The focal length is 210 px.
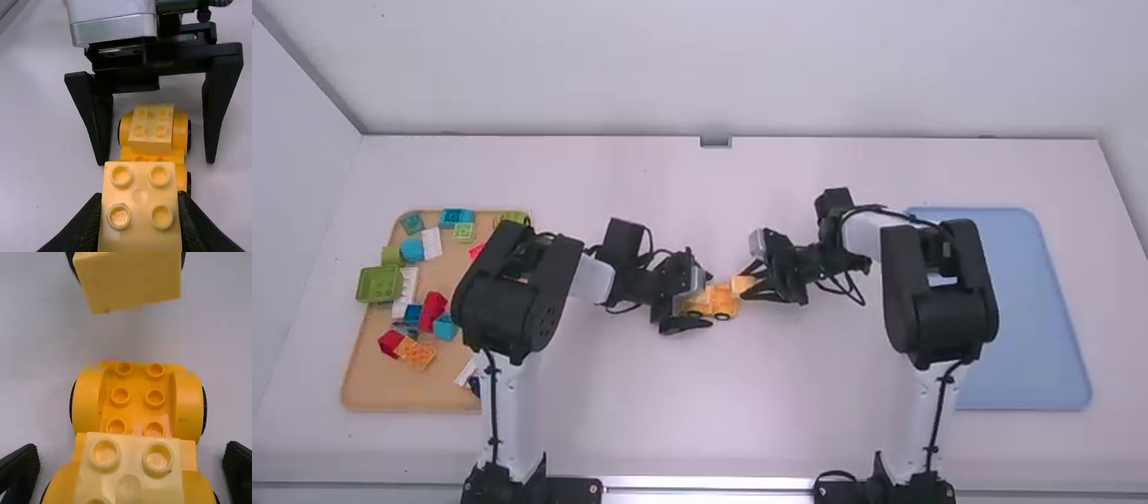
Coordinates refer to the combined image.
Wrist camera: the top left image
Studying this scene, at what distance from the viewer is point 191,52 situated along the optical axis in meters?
0.141

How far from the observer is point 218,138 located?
150mm

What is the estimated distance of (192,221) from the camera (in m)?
0.064

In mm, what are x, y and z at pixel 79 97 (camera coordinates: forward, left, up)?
(163, 36, 22)

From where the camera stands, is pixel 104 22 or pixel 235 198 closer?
pixel 104 22

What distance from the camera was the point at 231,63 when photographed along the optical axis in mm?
132

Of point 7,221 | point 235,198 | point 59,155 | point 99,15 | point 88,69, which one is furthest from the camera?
point 88,69

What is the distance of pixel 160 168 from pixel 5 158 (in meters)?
0.185

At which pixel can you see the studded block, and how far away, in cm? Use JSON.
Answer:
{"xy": [140, 181], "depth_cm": 8.9}

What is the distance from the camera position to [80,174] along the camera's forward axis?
188mm

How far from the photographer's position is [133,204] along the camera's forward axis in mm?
85

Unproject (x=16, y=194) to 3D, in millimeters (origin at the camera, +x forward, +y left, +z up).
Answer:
(188, 98, -61)

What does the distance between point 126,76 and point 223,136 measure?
0.334ft

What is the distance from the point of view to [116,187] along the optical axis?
0.089 meters

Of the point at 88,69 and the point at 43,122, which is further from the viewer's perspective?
the point at 88,69

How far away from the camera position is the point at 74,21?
10.1 cm

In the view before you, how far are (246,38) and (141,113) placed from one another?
0.666 ft

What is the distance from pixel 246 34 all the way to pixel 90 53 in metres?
0.228
